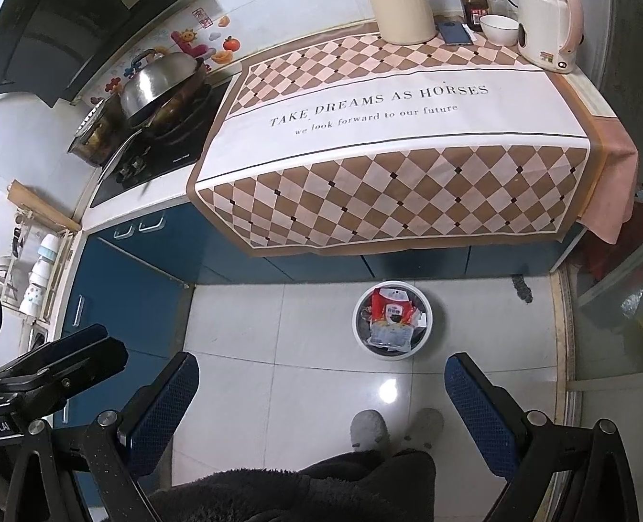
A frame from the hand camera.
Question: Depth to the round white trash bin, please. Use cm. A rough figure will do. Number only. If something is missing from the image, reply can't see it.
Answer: 84

